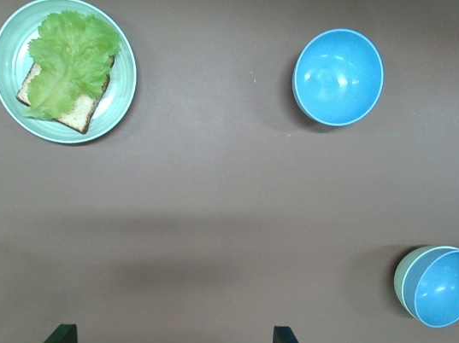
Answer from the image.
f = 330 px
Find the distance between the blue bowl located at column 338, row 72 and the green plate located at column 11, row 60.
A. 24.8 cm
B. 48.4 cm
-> B.
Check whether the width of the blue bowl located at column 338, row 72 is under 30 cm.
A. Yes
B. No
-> A.
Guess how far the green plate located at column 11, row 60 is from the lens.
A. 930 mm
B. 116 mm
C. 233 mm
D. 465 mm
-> D.
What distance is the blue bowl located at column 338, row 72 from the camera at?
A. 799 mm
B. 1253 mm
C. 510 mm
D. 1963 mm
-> C.
